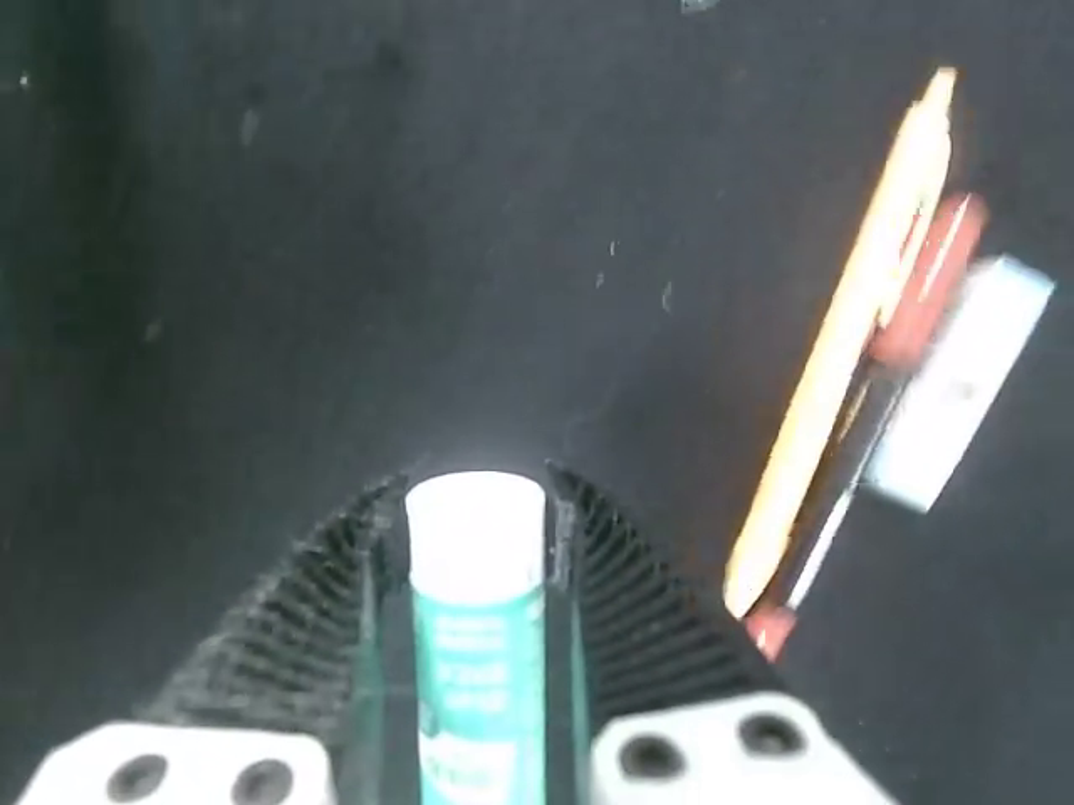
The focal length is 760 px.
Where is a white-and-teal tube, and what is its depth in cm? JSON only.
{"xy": [479, 673], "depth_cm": 12.2}
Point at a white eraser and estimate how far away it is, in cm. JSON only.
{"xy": [957, 405], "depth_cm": 19.2}
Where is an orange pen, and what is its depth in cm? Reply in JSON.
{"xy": [848, 336], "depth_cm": 18.8}
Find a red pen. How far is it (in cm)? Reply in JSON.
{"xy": [922, 302], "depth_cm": 18.8}
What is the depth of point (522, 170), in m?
0.181
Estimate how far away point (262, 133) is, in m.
0.174
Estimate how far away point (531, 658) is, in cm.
12.5
